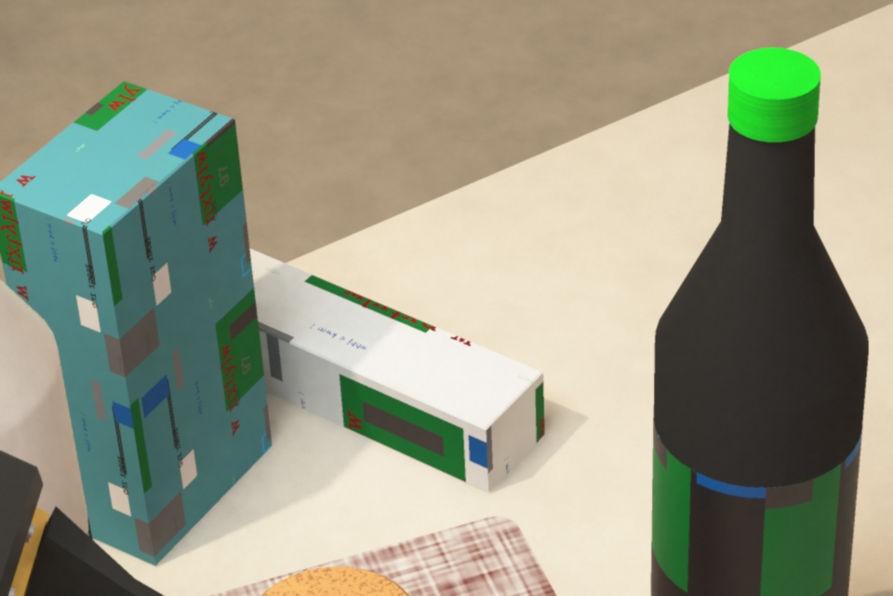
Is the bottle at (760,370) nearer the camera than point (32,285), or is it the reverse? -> the bottle at (760,370)
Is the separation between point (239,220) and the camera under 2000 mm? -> yes
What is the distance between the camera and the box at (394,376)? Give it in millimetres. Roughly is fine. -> 1123 mm
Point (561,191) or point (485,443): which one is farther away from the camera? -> point (561,191)
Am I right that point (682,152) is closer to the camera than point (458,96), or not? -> yes
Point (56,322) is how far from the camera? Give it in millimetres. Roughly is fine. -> 1028 mm
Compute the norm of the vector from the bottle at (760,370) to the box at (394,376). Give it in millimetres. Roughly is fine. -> 283 mm
